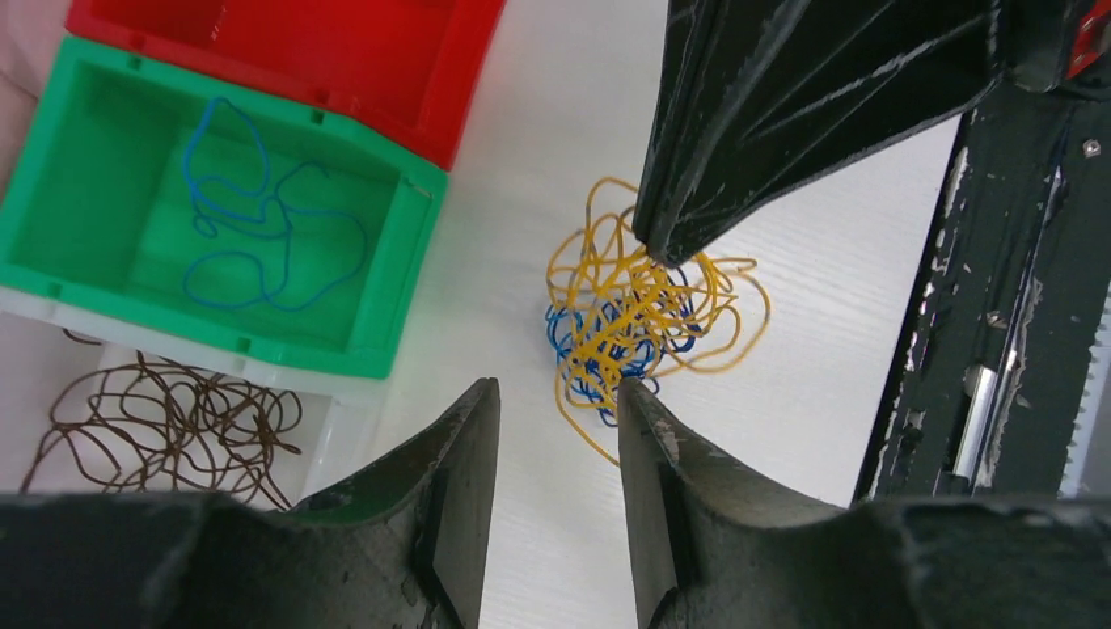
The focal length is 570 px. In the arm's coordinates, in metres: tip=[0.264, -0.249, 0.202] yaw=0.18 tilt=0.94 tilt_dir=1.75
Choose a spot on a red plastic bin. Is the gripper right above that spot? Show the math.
Red plastic bin: pixel (376, 59)
Spot straight below the gripper: (558, 366)
Gap right in the picture ≈ -0.110 m
Gap up in the picture ≈ 0.188 m
Picture right, in the arm's axes = (cos(yaw), sin(yaw)) = (cos(0.18), sin(0.18)) = (0.984, 0.179)
Picture up, in the arm's axes = (-sin(yaw), cos(yaw)) = (-0.179, 0.984)
Move = gap right * picture right + gap up * picture up = -0.110 * (0.984, 0.179) + 0.188 * (-0.179, 0.984) = (-0.142, 0.165) m
New position = tip + move = (0.264, -0.249) + (-0.142, 0.165) = (0.122, -0.084) m
Length of the move = sqrt((-0.142)^2 + 0.165^2) = 0.218 m
Lined up (within 0.02 m)? 0.218 >= 0.02, so no
